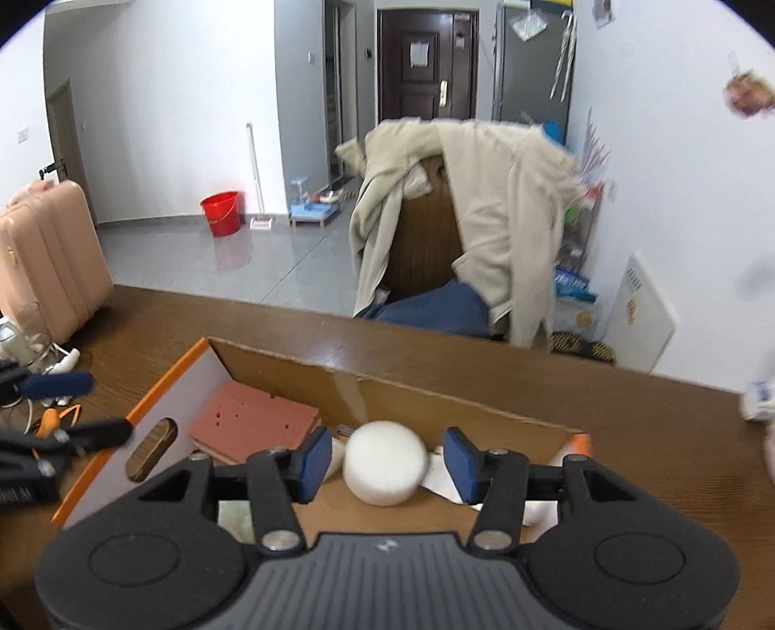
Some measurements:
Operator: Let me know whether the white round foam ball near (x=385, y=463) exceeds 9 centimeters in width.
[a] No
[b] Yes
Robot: [a] No
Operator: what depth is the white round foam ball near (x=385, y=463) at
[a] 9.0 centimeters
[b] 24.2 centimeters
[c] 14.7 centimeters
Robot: [b] 24.2 centimeters
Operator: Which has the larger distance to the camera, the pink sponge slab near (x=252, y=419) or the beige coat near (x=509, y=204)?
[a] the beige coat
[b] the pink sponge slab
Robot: [a] the beige coat
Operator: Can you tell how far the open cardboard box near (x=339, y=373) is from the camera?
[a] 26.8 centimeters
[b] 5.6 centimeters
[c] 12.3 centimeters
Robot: [a] 26.8 centimeters
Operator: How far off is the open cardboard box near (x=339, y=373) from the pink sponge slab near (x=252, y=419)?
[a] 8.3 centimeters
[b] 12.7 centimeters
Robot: [a] 8.3 centimeters
